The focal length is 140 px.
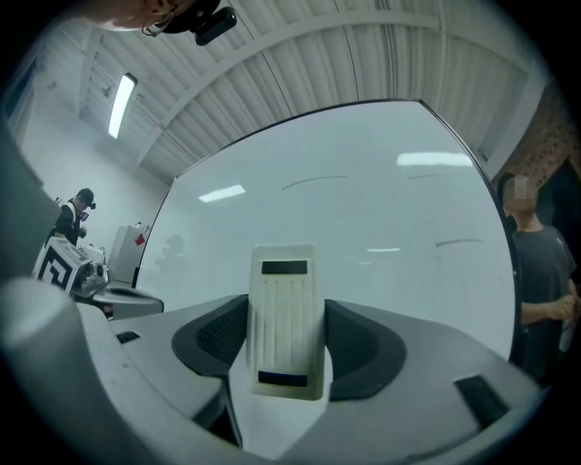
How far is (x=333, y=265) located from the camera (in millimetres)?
167

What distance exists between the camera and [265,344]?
0.285ft

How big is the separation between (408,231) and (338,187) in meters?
0.121

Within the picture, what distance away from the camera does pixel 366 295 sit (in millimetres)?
138

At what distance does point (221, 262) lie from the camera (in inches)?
9.66

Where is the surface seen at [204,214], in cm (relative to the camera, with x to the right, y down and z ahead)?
(-23.3, -4.3, 33.3)

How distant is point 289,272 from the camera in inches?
4.18

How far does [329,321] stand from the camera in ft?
0.293

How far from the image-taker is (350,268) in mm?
157

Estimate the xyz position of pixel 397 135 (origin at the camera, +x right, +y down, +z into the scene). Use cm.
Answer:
(21.0, -18.8, 19.9)

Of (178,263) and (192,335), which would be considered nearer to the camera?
(192,335)

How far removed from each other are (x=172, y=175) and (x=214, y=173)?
2.743m

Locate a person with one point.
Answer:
[536, 273]

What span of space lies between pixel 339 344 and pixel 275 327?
0.049 m

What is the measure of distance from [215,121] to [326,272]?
1.919 m

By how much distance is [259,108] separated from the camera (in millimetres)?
1109

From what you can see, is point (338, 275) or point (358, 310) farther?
point (338, 275)

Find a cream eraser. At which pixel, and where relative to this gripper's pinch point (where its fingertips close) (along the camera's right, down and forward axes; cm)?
(287, 317), offset (0.4, 1.4, -1.1)

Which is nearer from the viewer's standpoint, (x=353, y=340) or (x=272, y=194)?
(x=353, y=340)
